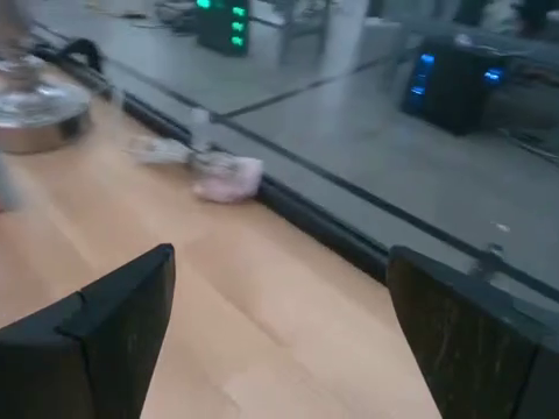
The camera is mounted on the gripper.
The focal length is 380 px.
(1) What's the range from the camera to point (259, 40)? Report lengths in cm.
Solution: Approximately 322.6 cm.
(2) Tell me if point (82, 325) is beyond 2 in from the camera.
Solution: Yep.
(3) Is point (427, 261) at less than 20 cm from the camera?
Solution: Yep.
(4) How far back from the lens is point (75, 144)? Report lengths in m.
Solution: It's about 0.424 m away.
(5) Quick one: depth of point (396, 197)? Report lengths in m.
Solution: That's 1.797 m.
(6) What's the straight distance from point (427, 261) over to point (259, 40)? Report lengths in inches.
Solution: Roughly 136.2 in.
